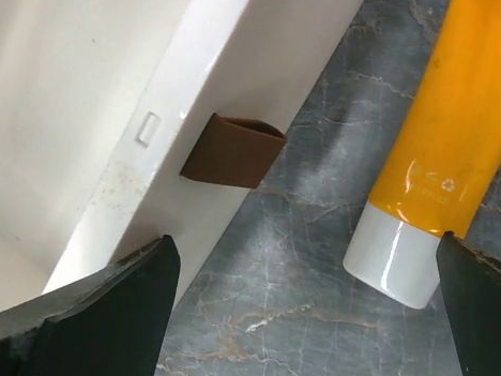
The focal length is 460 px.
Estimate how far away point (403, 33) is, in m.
0.168
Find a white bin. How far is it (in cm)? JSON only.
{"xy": [59, 48], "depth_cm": 20.2}
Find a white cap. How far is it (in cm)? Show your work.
Pixel: (391, 254)
Edges: (380, 289), (411, 225)
Size in the image = sqrt((411 - 380)**2 + (289 - 225)**2) = 71 px
Physical size ~ 2.5 cm
Depth = focal length * physical size / size in the image = 460 * 2.5 / 71 = 16.2 cm
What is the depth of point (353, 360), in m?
0.188
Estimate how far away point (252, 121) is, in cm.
13.8
